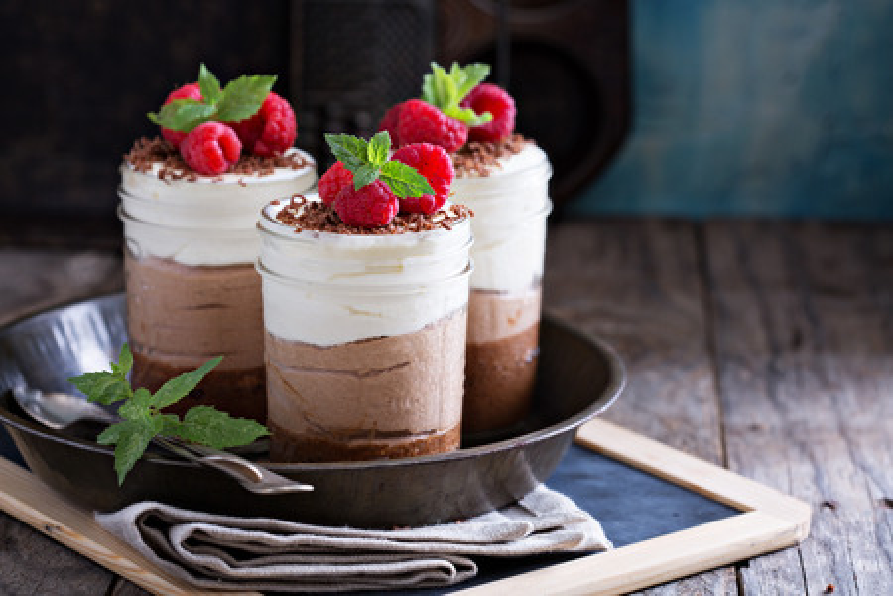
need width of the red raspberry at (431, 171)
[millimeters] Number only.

22

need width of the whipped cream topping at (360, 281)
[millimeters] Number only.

68

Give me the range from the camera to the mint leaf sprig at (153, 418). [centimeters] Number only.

69.6

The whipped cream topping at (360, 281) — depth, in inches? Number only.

26.8

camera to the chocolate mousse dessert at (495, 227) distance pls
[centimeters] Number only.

75.7

